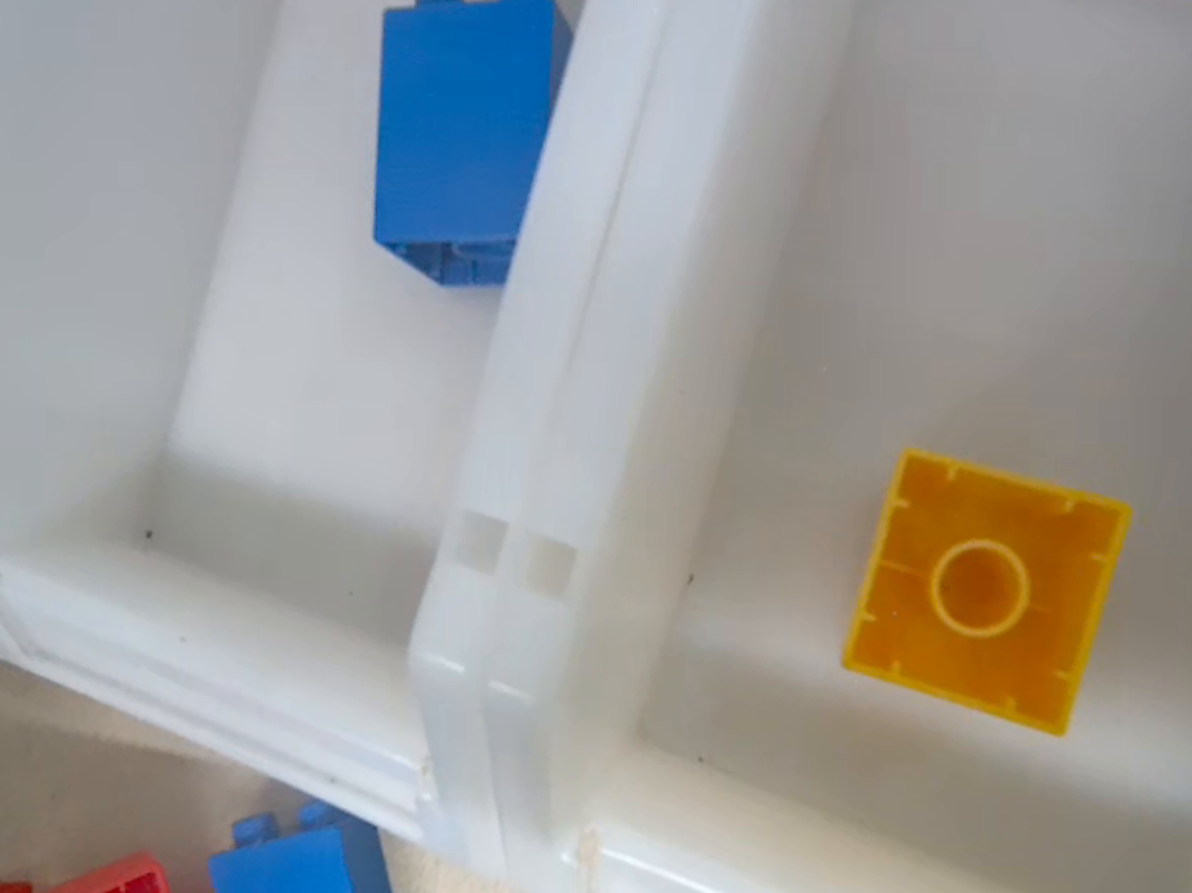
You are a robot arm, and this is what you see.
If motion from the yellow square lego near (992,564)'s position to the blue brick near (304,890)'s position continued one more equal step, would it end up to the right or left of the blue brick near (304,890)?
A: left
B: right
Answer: A
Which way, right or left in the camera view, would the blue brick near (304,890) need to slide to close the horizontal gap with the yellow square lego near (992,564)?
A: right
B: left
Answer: A
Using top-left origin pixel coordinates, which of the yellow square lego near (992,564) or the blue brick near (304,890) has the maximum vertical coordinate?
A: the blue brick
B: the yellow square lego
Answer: A
